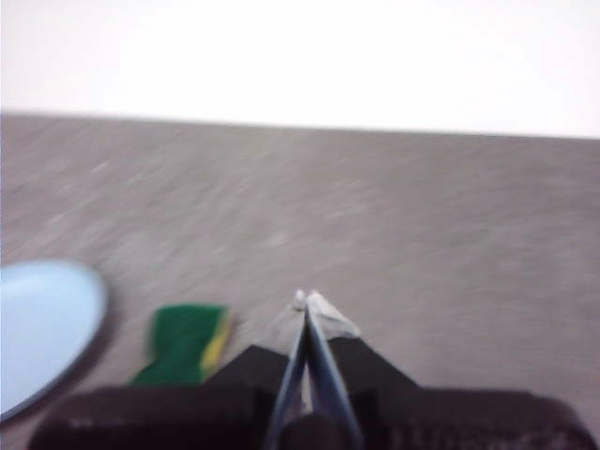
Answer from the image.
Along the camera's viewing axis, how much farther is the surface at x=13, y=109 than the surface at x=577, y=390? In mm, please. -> 552 mm
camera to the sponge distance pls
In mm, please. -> 370 mm
